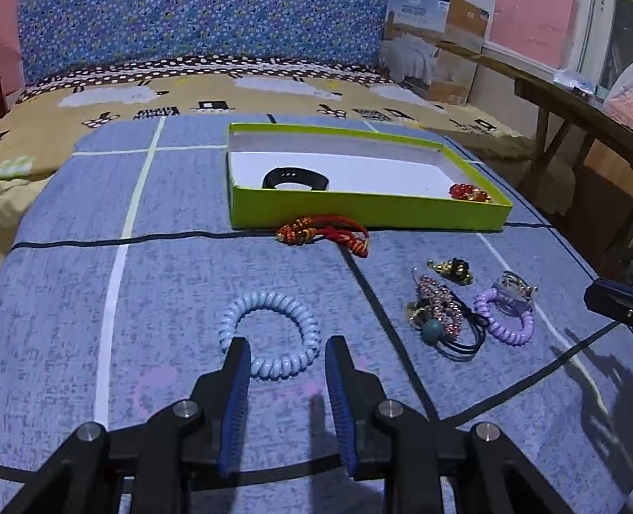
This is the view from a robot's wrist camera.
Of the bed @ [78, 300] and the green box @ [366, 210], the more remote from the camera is the green box.
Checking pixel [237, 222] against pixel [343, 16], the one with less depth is pixel [237, 222].
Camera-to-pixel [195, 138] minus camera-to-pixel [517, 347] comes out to sixteen centimetres.
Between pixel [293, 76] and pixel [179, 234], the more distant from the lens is pixel [293, 76].
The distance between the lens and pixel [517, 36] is one hundred four centimetres.
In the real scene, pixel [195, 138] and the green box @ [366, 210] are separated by twenty-four centimetres, point to point.
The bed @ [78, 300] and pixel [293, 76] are one hundred twenty-one centimetres apart.
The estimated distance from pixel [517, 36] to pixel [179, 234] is one hundred sixty-six centimetres.
